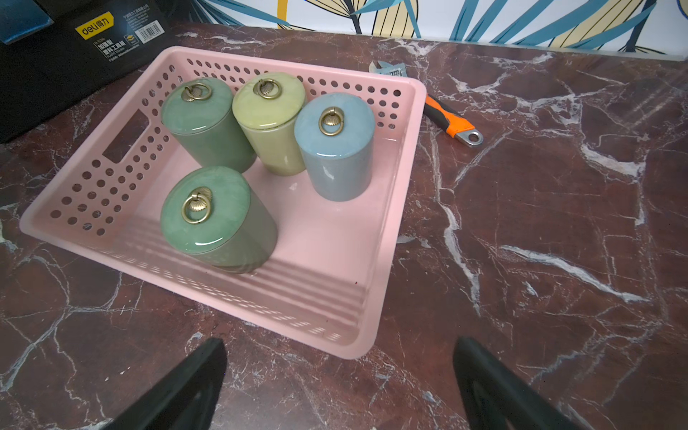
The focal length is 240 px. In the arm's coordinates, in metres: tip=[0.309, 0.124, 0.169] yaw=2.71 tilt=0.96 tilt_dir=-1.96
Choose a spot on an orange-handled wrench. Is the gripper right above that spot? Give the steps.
Orange-handled wrench: at (447, 115)
Going straight down, the gripper lands at: (346, 351)
Offset right in the picture ≈ 0.135 m
Offset up in the picture ≈ 0.261 m
Picture right, in the arm's axes = (cos(yaw), sin(yaw)) = (cos(2.71), sin(2.71)) = (-0.908, 0.418)
Picture up, in the arm's axes = (-sin(yaw), cos(yaw)) = (-0.418, -0.908)
Move = offset right × picture right + offset up × picture up = 0.135 × (-0.908, 0.418) + 0.261 × (-0.418, -0.908) = (-0.232, -0.181) m
New position = tip + move = (0.309, 0.124) + (-0.232, -0.181) = (0.077, -0.057) m
Distance to move = √((-0.232)² + (-0.181)²) = 0.294 m
Lined up (within 0.02 m)? 0.294 ≥ 0.02, so no
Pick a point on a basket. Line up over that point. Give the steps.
Basket: at (391, 224)
Going straight down, the gripper lands at: (346, 351)
Offset right in the picture ≈ 0.036 m
Offset up in the picture ≈ 0.084 m
Picture right, in the arm's axes = (cos(yaw), sin(yaw)) = (cos(2.71), sin(2.71)) = (-0.908, 0.418)
Picture up, in the arm's axes = (-sin(yaw), cos(yaw)) = (-0.418, -0.908)
Move = offset right × picture right + offset up × picture up = 0.036 × (-0.908, 0.418) + 0.084 × (-0.418, -0.908) = (-0.068, -0.061) m
New position = tip + move = (0.309, 0.124) + (-0.068, -0.061) = (0.241, 0.063) m
Distance to move = √((-0.068)² + (-0.061)²) = 0.091 m
Lined up before the move (within 0.02 m)? 0.091 ≥ 0.02, so no
